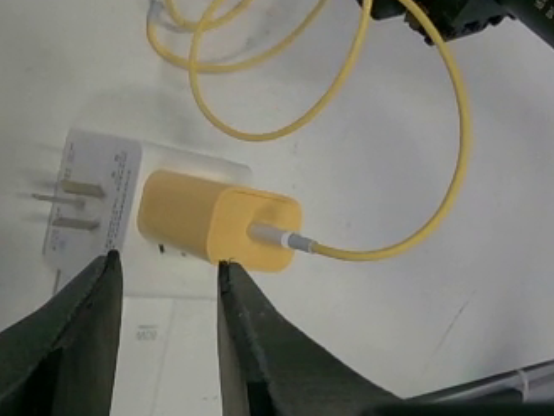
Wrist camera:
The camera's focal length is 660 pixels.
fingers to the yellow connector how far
Approximately 7.0cm.
